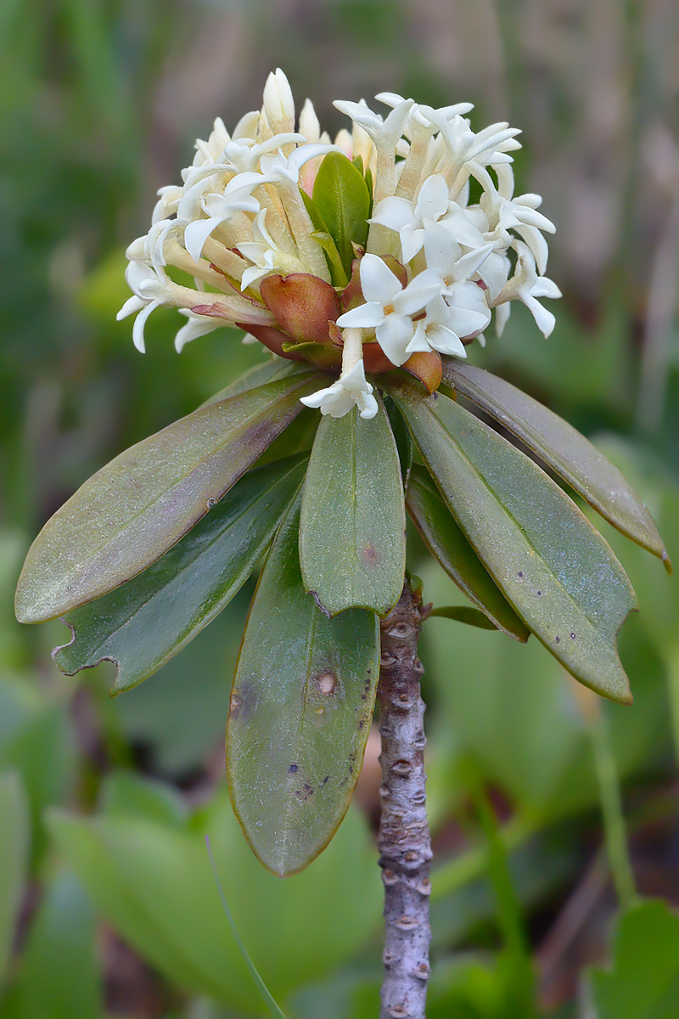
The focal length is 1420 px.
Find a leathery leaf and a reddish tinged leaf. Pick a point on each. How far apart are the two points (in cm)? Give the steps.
Leathery leaf: pixel (296, 712), depth ≈ 24.0 cm
Reddish tinged leaf: pixel (526, 540), depth ≈ 24.6 cm
Difference across the image ≈ 4.9 cm
Depth difference = 24.6 - 24.0 = 0.6 cm
Straight-line distance = sqrt(difference across the image^2 + depth difference^2) = sqrt(4.9^2 + 0.6^2) = 4.9 cm
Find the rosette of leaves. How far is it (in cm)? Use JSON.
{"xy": [332, 538], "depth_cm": 23.3}
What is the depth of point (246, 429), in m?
0.25
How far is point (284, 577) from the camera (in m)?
0.25
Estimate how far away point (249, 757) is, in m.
0.24
